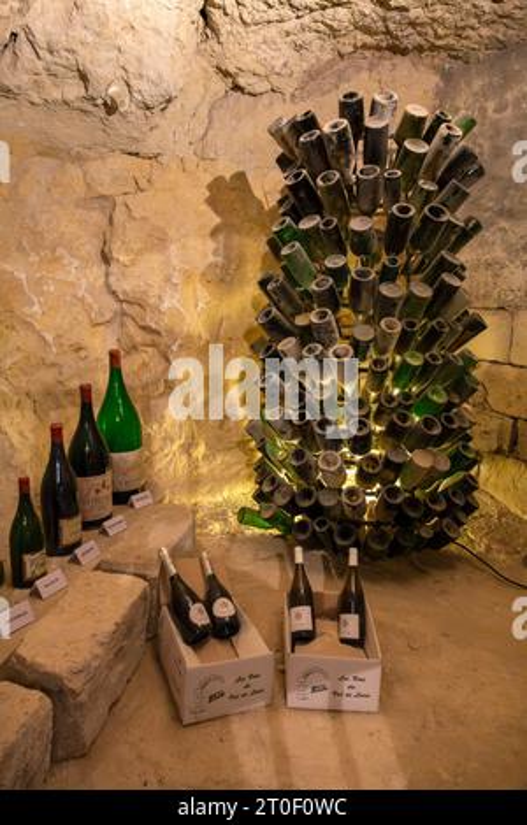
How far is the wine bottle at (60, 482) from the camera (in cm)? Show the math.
Opposite edges: (52, 423), (68, 555)
Real span ~ 37.6 cm
Span in the image = sqrt((68 - 52)**2 + (555 - 423)**2) = 133 px
Focal length ~ 610 px
Depth = focal length * real span / span in the image = 610 * 37.6 / 133 = 172.5 cm
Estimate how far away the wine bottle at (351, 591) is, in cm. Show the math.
Opposite edges: (353, 546), (352, 646)
Real span ~ 25.5 cm
Span in the image = sqrt((353 - 352)**2 + (646 - 546)**2) = 100 px
Depth = focal length * real span / span in the image = 610 * 25.5 / 100 = 155.6 cm
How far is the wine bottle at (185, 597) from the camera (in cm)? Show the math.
Opposite edges: (162, 548), (201, 645)
Real span ~ 26.0 cm
Span in the image = sqrt((201 - 162)**2 + (645 - 548)**2) = 105 px
Depth = focal length * real span / span in the image = 610 * 26.0 / 105 = 151.0 cm
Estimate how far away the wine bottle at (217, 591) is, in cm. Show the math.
Opposite edges: (205, 552), (229, 639)
Real span ~ 22.1 cm
Span in the image = sqrt((229 - 205)**2 + (639 - 552)**2) = 90 px
Depth = focal length * real span / span in the image = 610 * 22.1 / 90 = 149.8 cm
